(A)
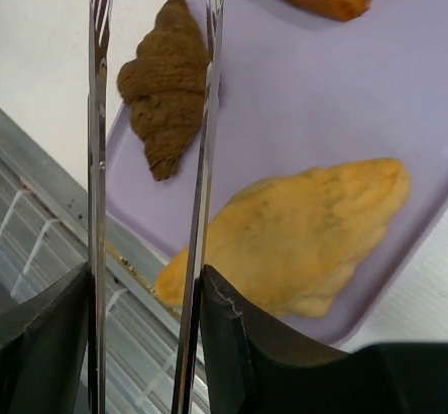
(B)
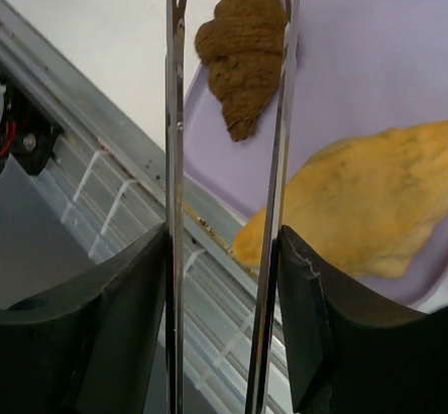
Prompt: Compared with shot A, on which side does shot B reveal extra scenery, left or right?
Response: Left

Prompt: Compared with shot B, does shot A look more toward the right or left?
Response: Right

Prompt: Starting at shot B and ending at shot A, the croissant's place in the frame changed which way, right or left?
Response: Left

